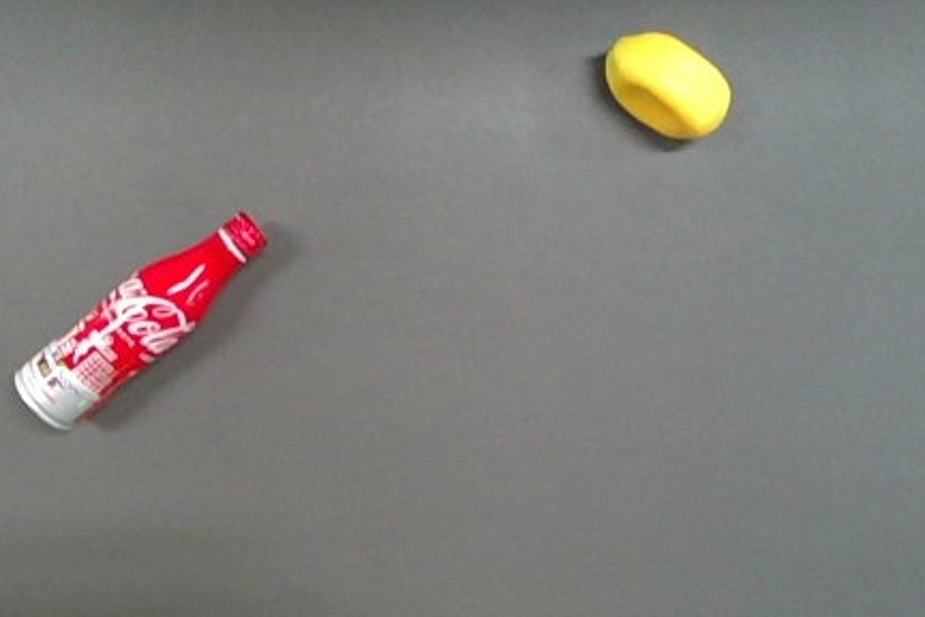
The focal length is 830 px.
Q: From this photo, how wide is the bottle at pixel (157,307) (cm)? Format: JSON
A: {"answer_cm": 4.9}
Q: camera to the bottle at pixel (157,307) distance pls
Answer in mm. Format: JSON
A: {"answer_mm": 517}
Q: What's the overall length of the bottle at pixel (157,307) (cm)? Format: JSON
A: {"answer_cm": 18.6}
